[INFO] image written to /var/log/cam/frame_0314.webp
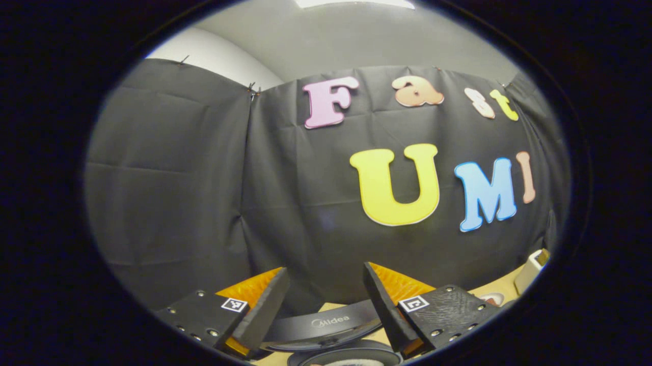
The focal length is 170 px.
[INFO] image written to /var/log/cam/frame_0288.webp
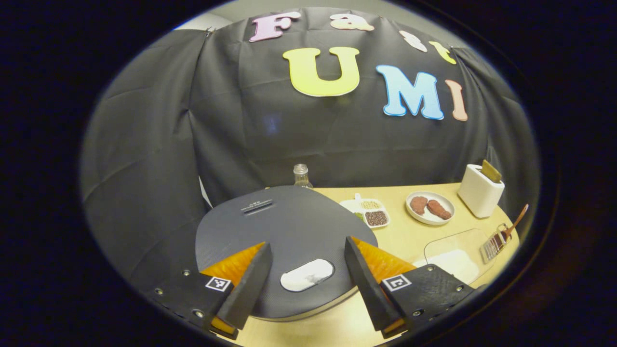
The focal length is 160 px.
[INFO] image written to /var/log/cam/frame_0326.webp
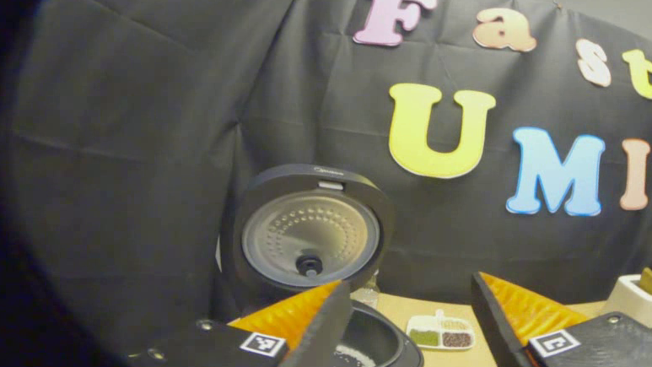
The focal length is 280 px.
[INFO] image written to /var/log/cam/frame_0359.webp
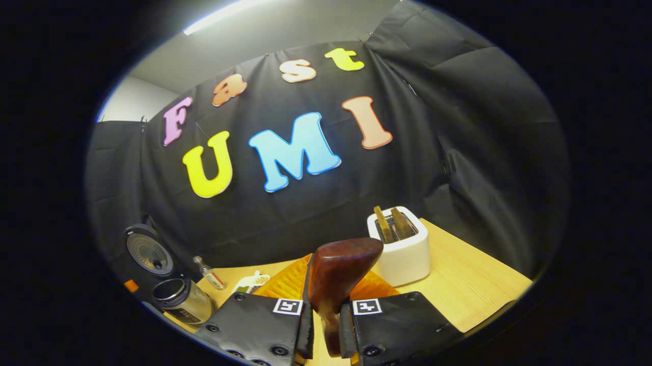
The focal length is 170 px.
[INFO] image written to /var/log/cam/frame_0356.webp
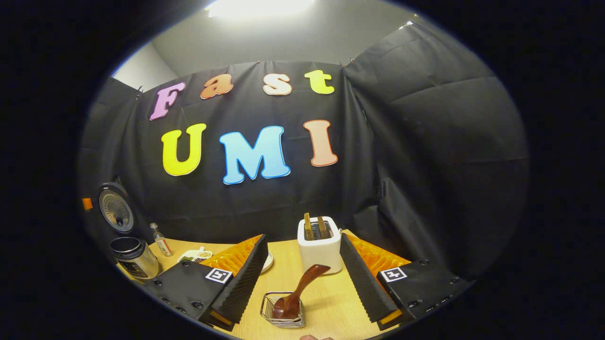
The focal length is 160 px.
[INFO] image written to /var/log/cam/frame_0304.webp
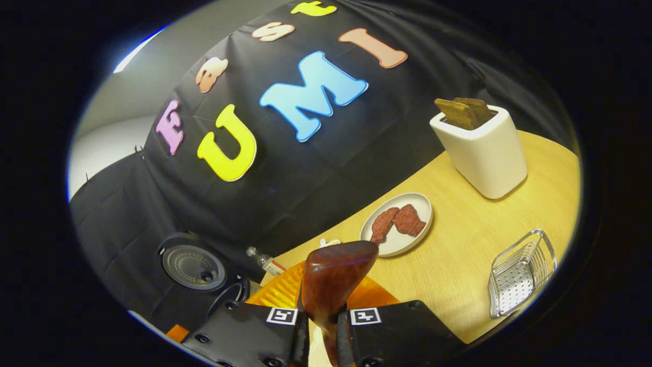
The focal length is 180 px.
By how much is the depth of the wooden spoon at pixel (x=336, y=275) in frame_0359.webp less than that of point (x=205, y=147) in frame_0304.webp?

60.6 centimetres

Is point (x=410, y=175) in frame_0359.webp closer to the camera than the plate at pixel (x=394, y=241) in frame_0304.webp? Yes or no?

no

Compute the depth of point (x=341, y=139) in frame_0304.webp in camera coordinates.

about 61.2 centimetres

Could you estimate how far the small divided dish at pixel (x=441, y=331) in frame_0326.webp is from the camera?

about 54.2 centimetres

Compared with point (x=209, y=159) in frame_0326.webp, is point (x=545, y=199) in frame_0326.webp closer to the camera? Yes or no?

yes

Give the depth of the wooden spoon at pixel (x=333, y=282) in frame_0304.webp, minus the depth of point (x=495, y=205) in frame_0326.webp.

-65.7 centimetres

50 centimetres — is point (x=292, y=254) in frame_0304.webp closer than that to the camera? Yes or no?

no

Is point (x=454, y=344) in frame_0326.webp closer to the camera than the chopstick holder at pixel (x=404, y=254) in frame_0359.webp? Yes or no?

no

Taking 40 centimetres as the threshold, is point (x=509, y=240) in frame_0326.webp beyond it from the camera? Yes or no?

yes

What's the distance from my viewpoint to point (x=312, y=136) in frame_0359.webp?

about 68.9 centimetres

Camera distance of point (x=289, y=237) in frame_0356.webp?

about 76.9 centimetres

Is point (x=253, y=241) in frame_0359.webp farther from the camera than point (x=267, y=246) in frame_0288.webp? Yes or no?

yes

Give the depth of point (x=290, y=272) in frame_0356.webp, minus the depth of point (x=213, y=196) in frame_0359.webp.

-23.4 centimetres

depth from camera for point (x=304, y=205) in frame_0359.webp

about 69.8 centimetres

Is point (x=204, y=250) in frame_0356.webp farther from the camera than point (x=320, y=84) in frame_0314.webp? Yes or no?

no

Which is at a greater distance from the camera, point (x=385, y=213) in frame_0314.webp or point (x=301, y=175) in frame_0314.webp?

point (x=301, y=175) in frame_0314.webp

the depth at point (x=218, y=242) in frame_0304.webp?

about 73.3 centimetres

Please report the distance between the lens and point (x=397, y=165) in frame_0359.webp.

about 73.5 centimetres

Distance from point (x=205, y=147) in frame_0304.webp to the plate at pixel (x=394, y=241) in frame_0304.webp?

about 88.2 centimetres

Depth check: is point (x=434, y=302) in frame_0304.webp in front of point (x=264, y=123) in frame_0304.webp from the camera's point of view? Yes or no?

yes

